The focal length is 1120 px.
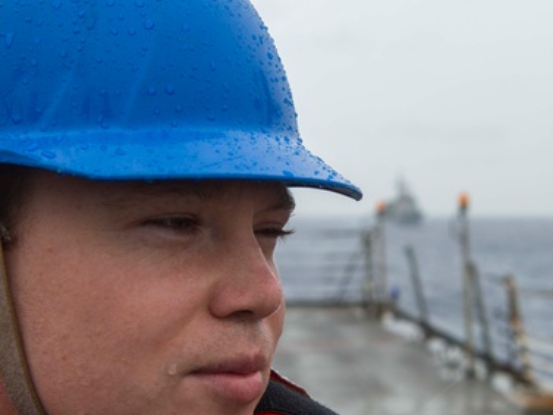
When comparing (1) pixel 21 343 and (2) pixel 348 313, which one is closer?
(1) pixel 21 343

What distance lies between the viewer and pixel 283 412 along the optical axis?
1.66 metres

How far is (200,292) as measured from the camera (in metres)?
1.40

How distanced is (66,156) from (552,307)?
39.8 metres

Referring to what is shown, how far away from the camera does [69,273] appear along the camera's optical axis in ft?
4.63

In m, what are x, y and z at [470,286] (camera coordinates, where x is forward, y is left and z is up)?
(14.15, -2.47, -1.01)

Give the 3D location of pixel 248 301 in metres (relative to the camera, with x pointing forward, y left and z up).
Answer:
(1.41, 0.03, -0.12)

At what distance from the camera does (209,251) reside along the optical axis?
1.42 m

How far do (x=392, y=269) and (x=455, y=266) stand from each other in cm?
493

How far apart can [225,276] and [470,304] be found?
507 inches

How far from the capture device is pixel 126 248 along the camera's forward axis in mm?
1398

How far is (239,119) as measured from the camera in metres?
1.49

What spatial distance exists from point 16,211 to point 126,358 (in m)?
0.24

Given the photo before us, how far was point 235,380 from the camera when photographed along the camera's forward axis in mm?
1407

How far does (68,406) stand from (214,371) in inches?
7.4

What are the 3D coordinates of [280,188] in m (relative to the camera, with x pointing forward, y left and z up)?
(1.50, -0.01, 0.02)

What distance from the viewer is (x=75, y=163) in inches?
53.6

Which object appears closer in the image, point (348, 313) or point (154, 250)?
point (154, 250)

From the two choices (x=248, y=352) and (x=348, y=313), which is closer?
(x=248, y=352)

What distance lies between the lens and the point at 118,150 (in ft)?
4.56

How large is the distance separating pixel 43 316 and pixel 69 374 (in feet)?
0.26
